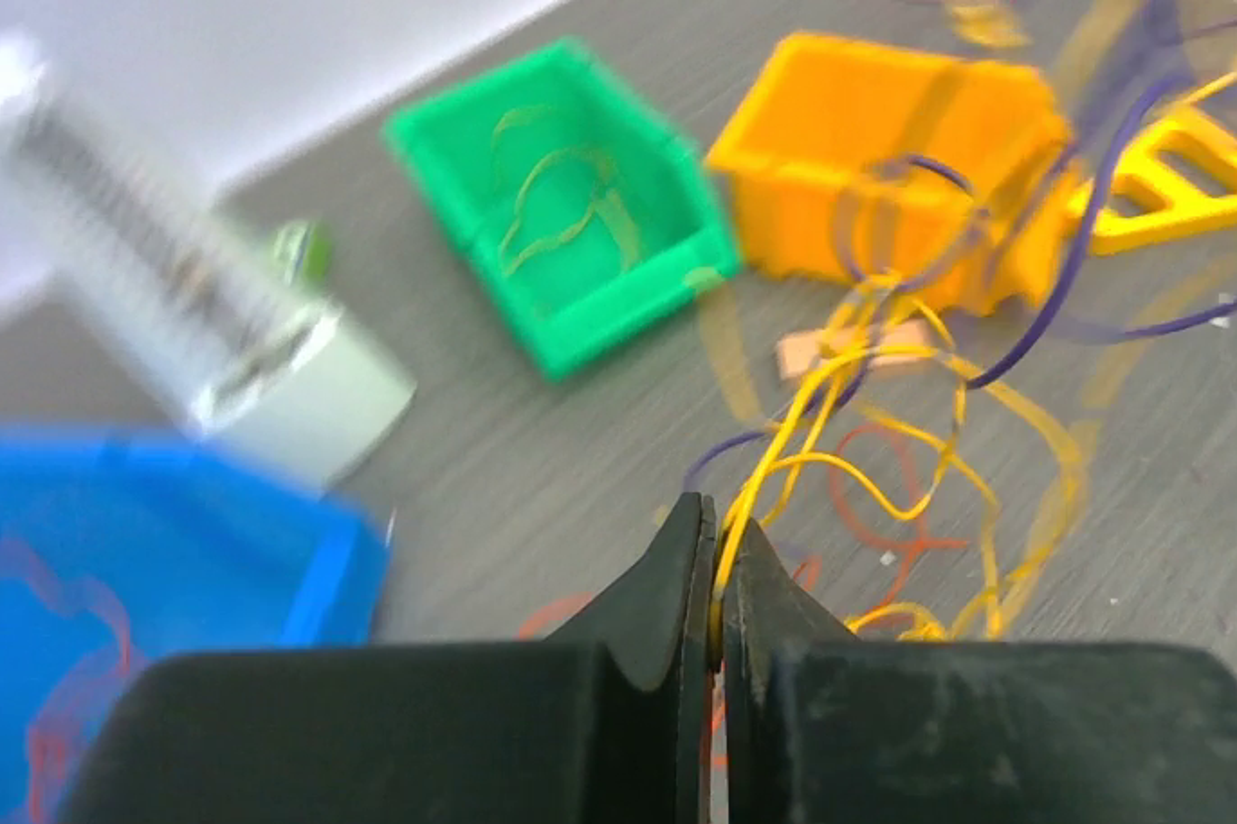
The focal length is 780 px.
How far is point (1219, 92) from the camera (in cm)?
51.1
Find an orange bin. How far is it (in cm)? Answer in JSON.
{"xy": [855, 103], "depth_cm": 46.0}
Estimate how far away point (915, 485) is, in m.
0.36
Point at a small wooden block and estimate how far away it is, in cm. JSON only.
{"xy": [907, 334], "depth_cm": 41.8}
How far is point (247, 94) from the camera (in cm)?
54.4
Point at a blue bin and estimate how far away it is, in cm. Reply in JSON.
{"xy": [238, 567], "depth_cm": 36.1}
